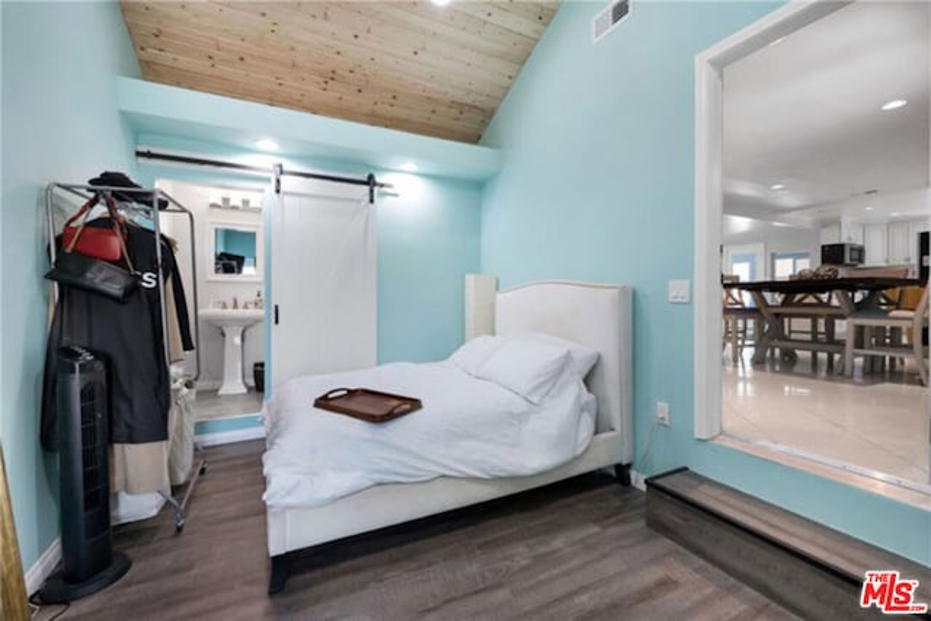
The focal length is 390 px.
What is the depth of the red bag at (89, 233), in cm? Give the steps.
Edge pixels: (107, 194), (107, 262)
Actual size ≈ 30.1 cm
Size in pixels = 262 - 194 = 68 px
Distance = focal length × actual size / size in pixels = 390 × 30.1 / 68 = 172.6 cm
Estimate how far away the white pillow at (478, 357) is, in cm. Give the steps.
Edge pixels: (495, 335), (463, 371)
Actual size ≈ 34.0 cm
Size in pixels = √((495 - 463)² + (371 - 335)²) = 48 px
Distance = focal length × actual size / size in pixels = 390 × 34.0 / 48 = 276.2 cm
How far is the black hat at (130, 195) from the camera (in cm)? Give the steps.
Edge pixels: (99, 173), (164, 210)
Actual size ≈ 36.0 cm
Size in pixels = √((164 - 99)² + (210 - 173)²) = 75 px
Distance = focal length × actual size / size in pixels = 390 × 36.0 / 75 = 187.2 cm
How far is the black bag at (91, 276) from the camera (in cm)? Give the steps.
Edge pixels: (53, 264), (136, 287)
Actual size ≈ 35.5 cm
Size in pixels = √((136 - 53)² + (287 - 264)²) = 86 px
Distance = focal length × actual size / size in pixels = 390 × 35.5 / 86 = 161.0 cm
